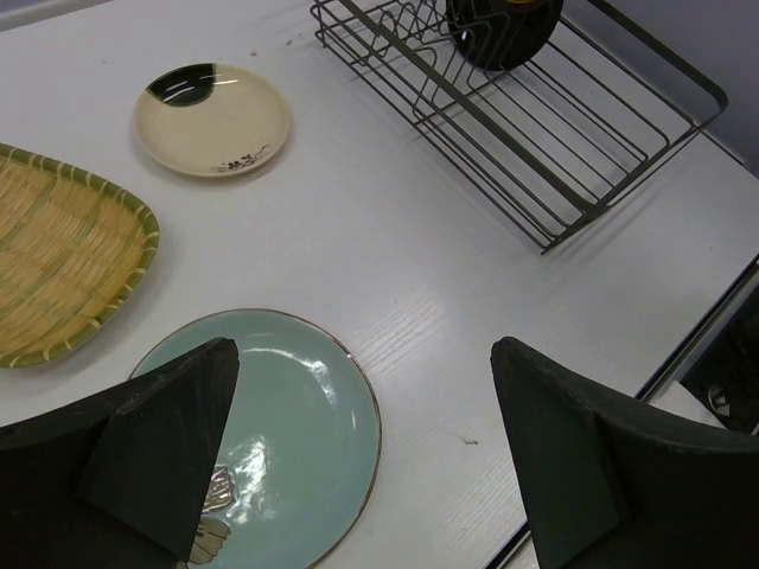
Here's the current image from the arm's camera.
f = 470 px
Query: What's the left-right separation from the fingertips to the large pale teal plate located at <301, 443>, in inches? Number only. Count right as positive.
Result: -2.2
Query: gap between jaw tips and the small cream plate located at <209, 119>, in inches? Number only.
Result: 16.6
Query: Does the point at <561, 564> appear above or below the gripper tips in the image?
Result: below
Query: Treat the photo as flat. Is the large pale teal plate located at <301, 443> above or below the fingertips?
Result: below
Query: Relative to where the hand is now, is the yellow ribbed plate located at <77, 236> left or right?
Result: left
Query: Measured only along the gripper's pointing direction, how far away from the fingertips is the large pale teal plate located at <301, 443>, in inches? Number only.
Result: 2.1
